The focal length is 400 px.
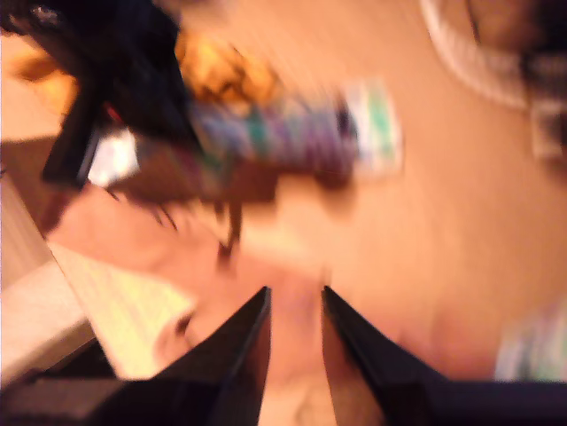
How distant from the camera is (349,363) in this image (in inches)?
3.59

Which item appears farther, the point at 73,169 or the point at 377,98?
the point at 377,98

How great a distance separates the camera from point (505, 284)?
1.087 ft

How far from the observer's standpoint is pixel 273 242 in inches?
13.83

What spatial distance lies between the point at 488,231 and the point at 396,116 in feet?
0.440

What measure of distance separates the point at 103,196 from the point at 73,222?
3.7 centimetres

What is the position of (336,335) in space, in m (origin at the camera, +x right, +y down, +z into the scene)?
(0.012, 0.031, 0.102)

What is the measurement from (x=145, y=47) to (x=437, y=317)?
0.283 meters

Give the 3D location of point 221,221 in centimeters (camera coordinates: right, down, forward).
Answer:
(-6.1, 0.6, 35.9)

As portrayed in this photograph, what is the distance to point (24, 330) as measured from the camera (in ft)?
3.513

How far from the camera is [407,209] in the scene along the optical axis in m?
0.356

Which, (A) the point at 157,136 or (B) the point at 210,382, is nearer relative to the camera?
(B) the point at 210,382

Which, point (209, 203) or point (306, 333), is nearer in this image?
point (306, 333)

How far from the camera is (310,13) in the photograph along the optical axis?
0.430m

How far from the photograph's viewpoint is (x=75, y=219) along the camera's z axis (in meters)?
0.363

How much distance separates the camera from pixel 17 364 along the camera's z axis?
103.8 centimetres

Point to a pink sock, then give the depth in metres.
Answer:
[292, 364], 0.315 metres

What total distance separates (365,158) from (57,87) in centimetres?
31.1
